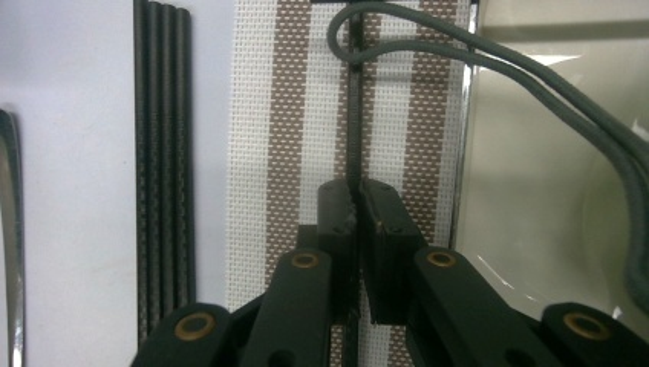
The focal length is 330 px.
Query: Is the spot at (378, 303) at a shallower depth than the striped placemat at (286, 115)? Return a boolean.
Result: True
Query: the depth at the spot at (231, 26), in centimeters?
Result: The depth is 11.1 cm.
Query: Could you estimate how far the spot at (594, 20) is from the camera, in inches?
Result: Somewhere near 3.8 in.
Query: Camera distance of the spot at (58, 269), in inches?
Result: 5.0 in or so.
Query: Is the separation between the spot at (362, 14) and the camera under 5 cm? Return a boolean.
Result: False
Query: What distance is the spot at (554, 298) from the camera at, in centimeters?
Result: Depth: 10.5 cm.
